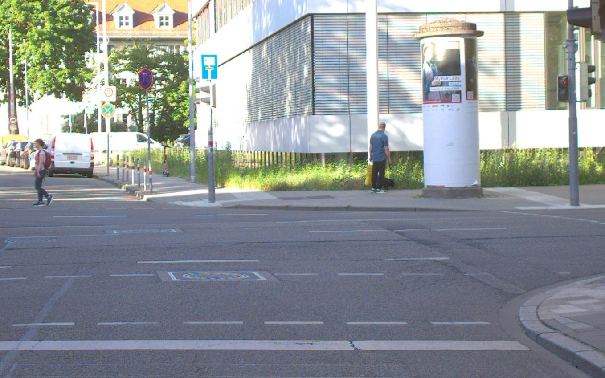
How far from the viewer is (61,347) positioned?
444 inches

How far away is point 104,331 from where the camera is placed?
1221cm

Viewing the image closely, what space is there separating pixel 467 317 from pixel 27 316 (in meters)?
3.86

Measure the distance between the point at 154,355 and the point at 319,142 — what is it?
37.3m

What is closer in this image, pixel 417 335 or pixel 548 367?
pixel 548 367

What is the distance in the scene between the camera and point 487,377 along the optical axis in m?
10.3

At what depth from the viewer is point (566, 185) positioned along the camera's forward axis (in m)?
39.7

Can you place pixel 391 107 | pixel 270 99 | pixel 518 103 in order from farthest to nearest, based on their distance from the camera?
pixel 270 99 → pixel 518 103 → pixel 391 107

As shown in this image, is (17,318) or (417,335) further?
(17,318)

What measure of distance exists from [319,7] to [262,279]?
3129 centimetres

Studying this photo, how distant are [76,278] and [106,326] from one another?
13.6ft

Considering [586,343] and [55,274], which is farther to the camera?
[55,274]

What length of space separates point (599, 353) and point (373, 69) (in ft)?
120

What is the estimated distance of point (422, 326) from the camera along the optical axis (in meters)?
12.9

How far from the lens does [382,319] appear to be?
43.1 ft

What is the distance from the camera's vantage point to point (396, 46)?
155 feet

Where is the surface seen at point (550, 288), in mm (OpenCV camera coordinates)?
(2556, 1021, 15820)

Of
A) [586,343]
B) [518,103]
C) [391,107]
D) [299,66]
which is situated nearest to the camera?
[586,343]

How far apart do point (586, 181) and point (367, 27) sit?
388 inches

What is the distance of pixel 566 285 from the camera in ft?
53.3

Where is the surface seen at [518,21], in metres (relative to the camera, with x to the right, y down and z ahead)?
(6.76, -5.22, 47.83)

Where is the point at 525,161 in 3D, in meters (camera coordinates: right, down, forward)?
(5.87, -0.73, 40.47)

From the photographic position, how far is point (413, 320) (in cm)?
1327
